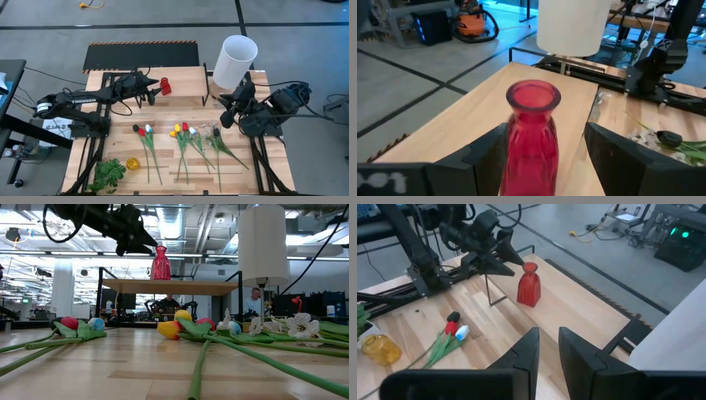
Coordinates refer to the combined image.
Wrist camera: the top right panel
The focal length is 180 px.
Estimate the sideways and vertical offset of the vase at (531, 131) from the gripper's line of sight. (Unit: cm) No need to be exact.
=> Left: 1 centimetre / down: 1 centimetre
Depth estimate for the vase at (531, 131), please. (Unit: cm) No need to be exact.
=> ~12 centimetres
